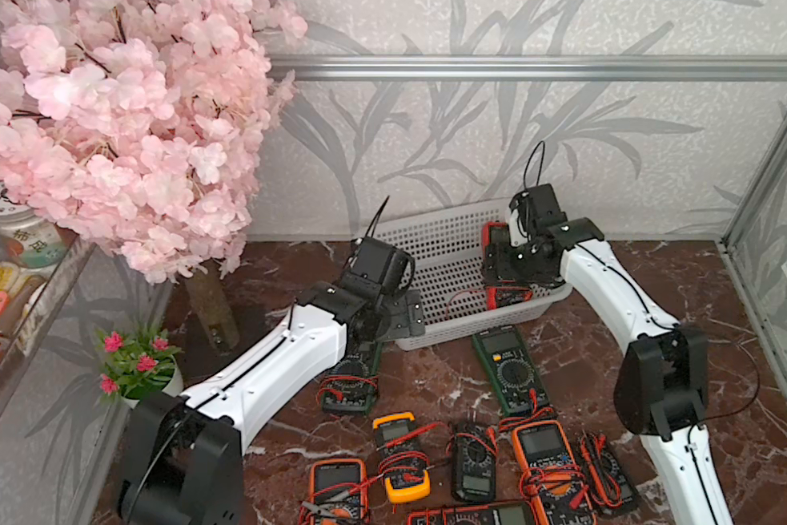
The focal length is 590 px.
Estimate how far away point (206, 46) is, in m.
0.672
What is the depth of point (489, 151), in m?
1.118
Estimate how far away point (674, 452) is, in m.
0.683
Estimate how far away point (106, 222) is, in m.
0.667
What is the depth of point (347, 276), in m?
0.707
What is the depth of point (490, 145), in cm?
110.8
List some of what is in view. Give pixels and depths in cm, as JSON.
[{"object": "small yellow multimeter", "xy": [409, 481], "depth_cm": 85.8}, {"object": "pink cherry blossom tree", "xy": [125, 95], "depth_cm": 53.3}, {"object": "patterned round tin", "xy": [43, 246], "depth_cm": 73.7}]
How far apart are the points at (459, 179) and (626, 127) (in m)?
0.322
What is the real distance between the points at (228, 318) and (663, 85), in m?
0.850
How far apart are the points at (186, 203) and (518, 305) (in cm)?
56.7
